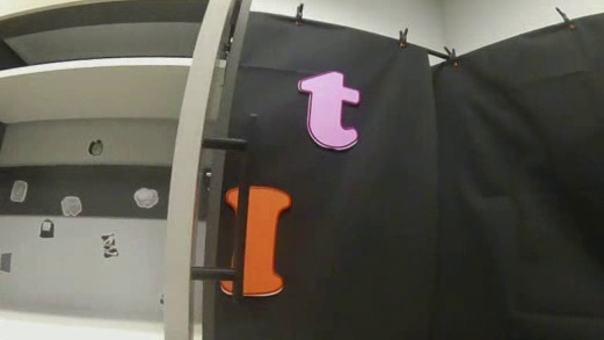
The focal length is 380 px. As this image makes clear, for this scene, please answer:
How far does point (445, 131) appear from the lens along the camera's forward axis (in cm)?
126.4

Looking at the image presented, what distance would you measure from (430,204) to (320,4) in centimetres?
103.6

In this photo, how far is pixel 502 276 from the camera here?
919mm

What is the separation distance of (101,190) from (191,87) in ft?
2.045

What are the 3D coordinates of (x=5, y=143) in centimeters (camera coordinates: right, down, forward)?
(-70.6, -14.2, 69.6)

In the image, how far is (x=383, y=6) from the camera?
1.586m

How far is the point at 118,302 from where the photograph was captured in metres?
0.676

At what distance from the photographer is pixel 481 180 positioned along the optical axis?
1086 millimetres

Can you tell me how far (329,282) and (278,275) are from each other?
0.152 m

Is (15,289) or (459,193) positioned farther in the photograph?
(459,193)

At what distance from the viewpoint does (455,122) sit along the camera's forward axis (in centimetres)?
124.6

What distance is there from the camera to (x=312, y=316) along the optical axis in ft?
3.128

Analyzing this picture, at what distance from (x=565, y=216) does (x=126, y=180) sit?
3.624 feet

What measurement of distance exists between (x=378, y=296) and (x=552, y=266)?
0.530m

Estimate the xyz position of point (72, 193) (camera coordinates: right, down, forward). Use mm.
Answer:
(-506, 23, 715)

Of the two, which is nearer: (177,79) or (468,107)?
(177,79)

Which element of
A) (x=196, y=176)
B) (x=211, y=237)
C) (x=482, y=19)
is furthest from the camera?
(x=482, y=19)

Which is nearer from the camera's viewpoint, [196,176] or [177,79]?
[196,176]

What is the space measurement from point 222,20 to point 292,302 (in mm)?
878

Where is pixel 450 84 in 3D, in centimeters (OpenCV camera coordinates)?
(55.2, -40.6, 132.3)

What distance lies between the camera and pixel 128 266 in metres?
0.706

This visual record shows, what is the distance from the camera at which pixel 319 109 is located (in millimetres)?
1175

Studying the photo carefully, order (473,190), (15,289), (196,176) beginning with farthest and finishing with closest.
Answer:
1. (473,190)
2. (15,289)
3. (196,176)
